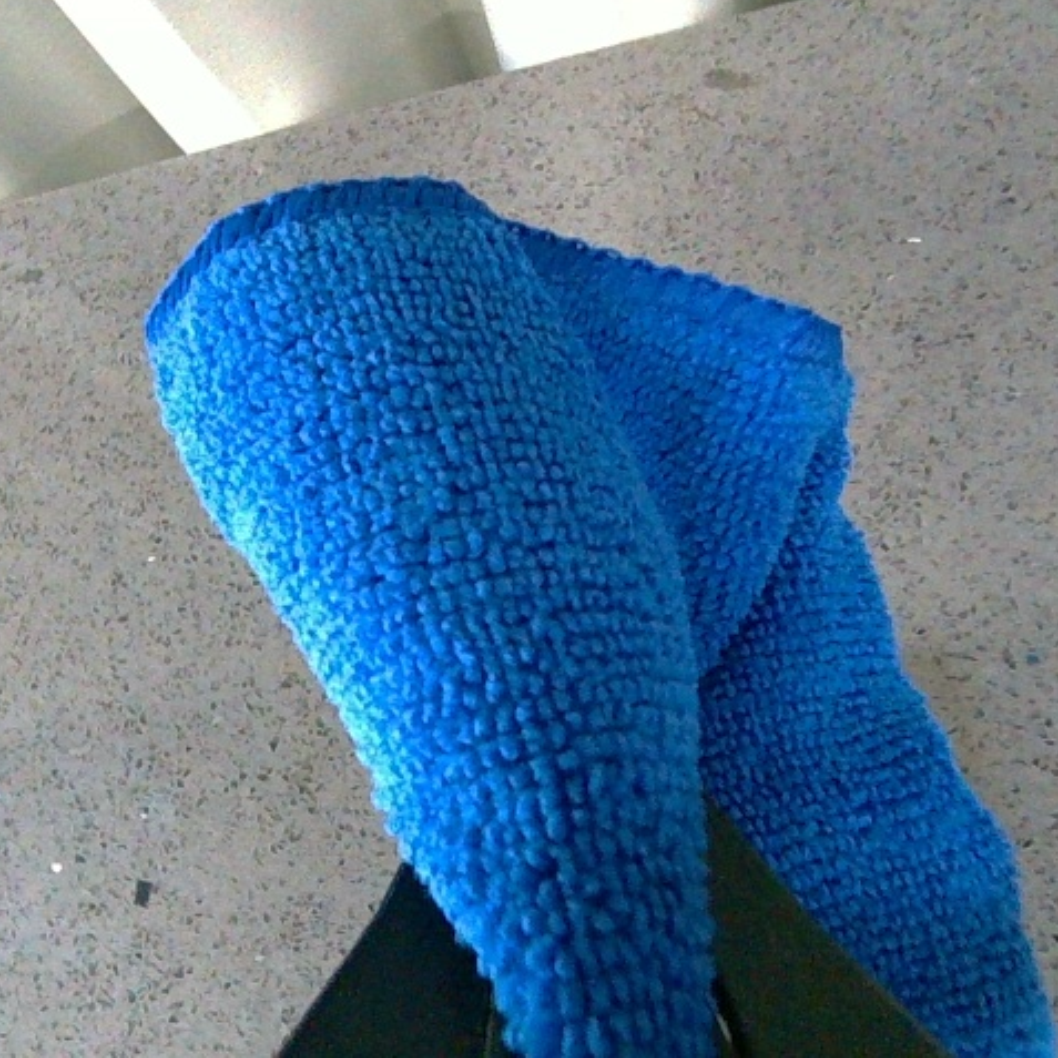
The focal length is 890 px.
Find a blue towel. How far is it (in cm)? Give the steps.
Location: (524, 471)
Edge pixels: (436, 183), (709, 997)
Size in the image = √((709 - 436)² + (997 - 183)²) = 859 px
Real size ≈ 7.9 cm
Distance from the camera = focal length × real size / size in the image = 890 × 7.9 / 859 = 8.2 cm
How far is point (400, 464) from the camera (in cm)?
7.6
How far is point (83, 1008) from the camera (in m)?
0.271
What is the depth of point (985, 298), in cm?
26.0
